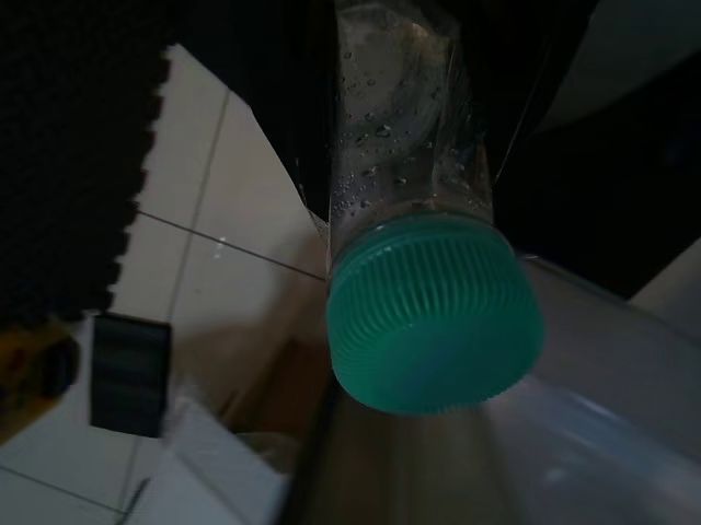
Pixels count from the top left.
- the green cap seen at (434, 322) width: 2.9 centimetres.
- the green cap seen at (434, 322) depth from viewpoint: 5.6 centimetres.
